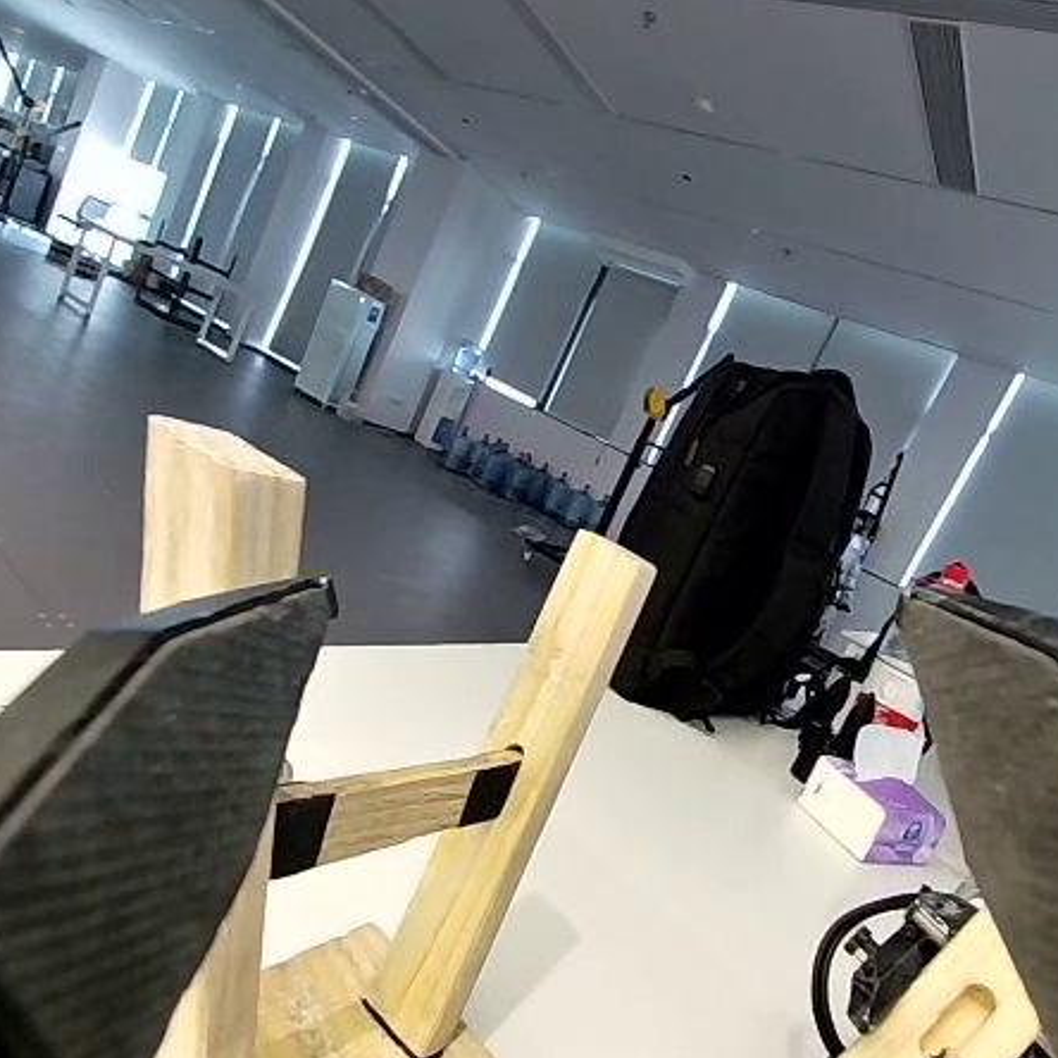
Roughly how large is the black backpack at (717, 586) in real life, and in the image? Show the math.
True size ≈ 43.1 cm
Edges: (676, 715), (787, 373)
Size in the image = √((787 - 676)² + (715 - 373)²) = 360 px
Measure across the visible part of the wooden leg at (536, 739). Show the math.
True size ≈ 20.6 cm
Edges: (400, 1036), (623, 551)
Size in the image = √((623 - 400)² + (1036 - 551)²) = 534 px
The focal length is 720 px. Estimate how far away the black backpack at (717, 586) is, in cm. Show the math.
Depth = focal length · true size / size in the image = 720 · 43.1 / 360 = 86.2 cm
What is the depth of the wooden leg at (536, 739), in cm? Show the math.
Depth = focal length · true size / size in the image = 720 · 20.6 / 534 = 27.8 cm
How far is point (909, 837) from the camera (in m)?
0.797
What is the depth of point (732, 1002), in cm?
44.1
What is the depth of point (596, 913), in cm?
46.0
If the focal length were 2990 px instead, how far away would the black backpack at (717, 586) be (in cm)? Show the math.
Depth = focal length · true size / size in the image = 2990 · 43.1 / 360 = 358.0 cm
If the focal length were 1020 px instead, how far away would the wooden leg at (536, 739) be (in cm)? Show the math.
Depth = focal length · true size / size in the image = 1020 · 20.6 / 534 = 39.3 cm
